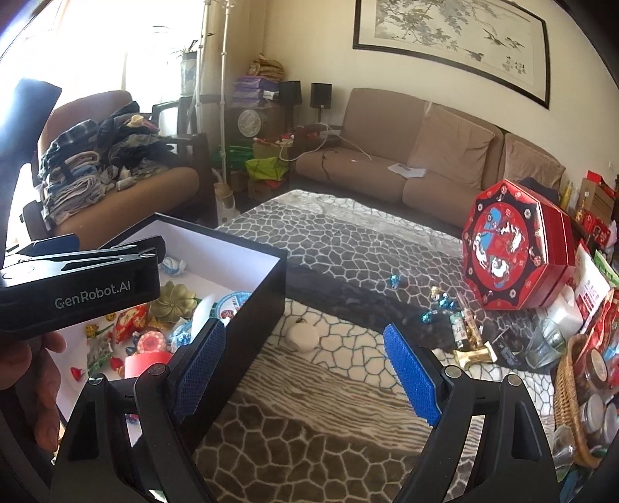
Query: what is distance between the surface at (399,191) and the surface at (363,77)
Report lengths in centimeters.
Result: About 114.7 cm.
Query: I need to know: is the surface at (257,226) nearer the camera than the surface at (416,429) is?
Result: no
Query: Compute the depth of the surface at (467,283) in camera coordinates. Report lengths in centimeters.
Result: Looks like 46.1 cm.
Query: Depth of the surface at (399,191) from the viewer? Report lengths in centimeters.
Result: Its depth is about 109.8 cm.
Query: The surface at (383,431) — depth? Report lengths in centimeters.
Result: Approximately 22.2 cm.
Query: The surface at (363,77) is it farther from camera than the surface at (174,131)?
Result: yes
